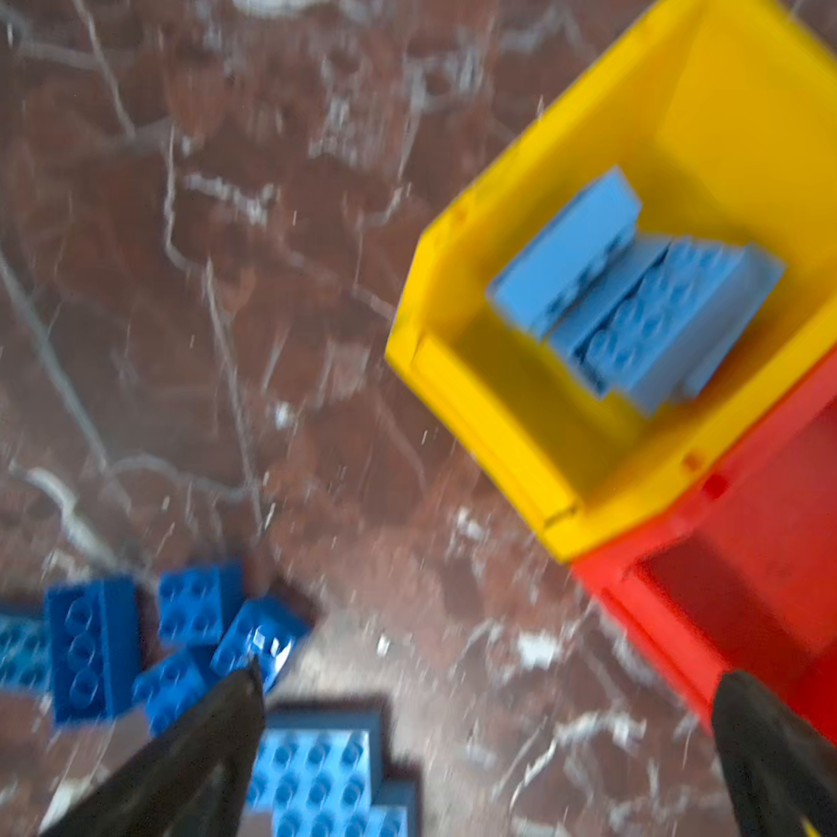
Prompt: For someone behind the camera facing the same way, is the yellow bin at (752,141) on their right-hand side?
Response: yes

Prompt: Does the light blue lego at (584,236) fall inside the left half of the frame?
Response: no

